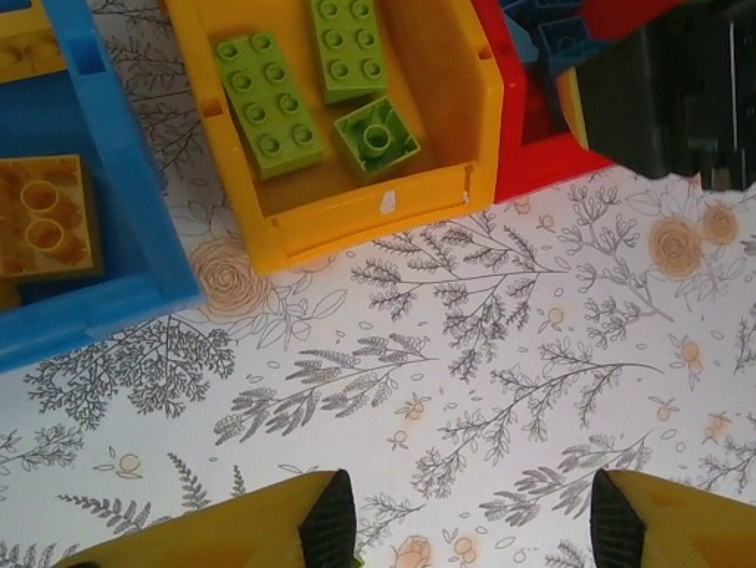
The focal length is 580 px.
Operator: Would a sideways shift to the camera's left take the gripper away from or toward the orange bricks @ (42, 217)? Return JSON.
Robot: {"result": "toward"}
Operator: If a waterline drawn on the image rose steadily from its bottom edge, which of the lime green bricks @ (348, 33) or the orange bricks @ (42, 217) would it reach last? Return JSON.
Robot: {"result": "the lime green bricks"}
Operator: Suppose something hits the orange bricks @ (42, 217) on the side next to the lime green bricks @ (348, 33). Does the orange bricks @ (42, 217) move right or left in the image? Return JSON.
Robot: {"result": "left"}
